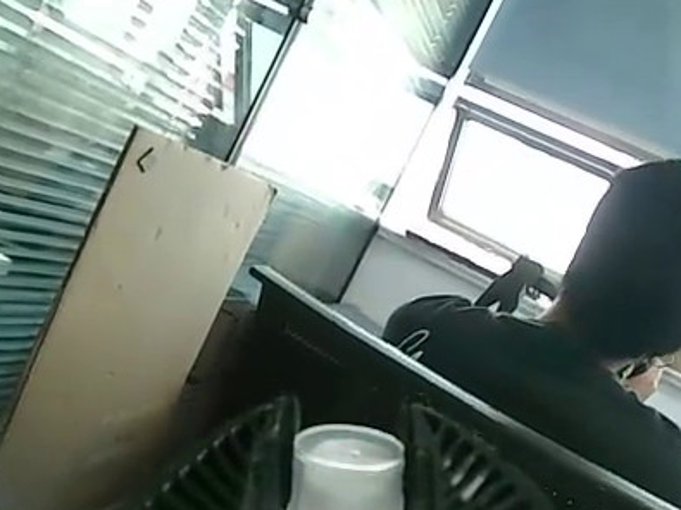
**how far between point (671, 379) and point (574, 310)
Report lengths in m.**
Around 1.43 metres.

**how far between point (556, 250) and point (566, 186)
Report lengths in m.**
Around 0.18 metres.

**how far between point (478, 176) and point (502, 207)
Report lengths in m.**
Around 0.12 metres.

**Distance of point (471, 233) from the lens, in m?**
Around 2.23 metres.

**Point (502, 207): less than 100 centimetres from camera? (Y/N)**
N.

